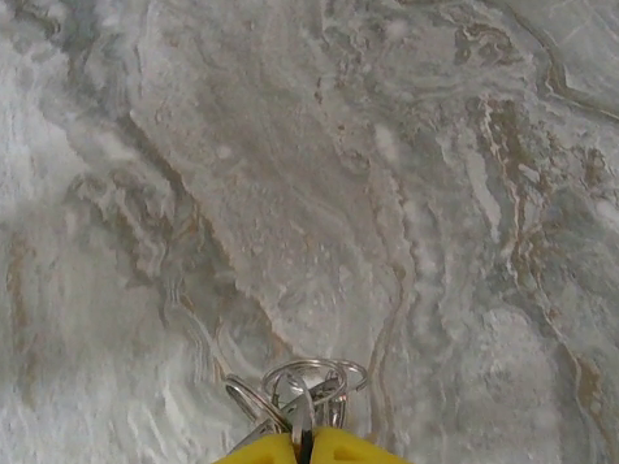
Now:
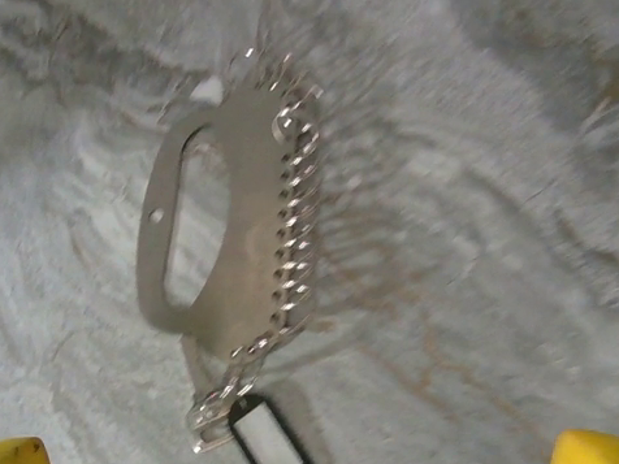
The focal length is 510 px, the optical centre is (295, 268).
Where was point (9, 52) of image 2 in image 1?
[126, 224]
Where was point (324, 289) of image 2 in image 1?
out of view
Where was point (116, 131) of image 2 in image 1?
[207, 386]
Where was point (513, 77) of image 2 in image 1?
out of view
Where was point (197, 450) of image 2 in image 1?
out of view
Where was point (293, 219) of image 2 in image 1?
out of view
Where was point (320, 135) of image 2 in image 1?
out of view
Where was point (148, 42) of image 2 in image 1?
[267, 296]
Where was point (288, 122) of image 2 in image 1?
out of view
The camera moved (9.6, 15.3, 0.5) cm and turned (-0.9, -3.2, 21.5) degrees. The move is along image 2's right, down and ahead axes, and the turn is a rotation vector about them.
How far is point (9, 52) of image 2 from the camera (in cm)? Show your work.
In image 1: (126, 224)
Lens distortion: small
With the camera's turn undone = (126, 224) rotated by (0.9, 3.2, -21.5) degrees = (151, 276)
Disparity in y = 276 − 52 = 224 px
Pixels from centre = 276 − 268 = 8 px
Depth = (focal length × move down − pixels from centre × move ahead) / disparity = (510 × 15.3 − 8 × 0.5) / 224 = (7803 − 4) / 224 = 7799 / 224 = 34.8 cm
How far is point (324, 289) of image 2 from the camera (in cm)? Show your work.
In image 1: out of view, so can't triangulate
Depth ≈ 22.5 cm
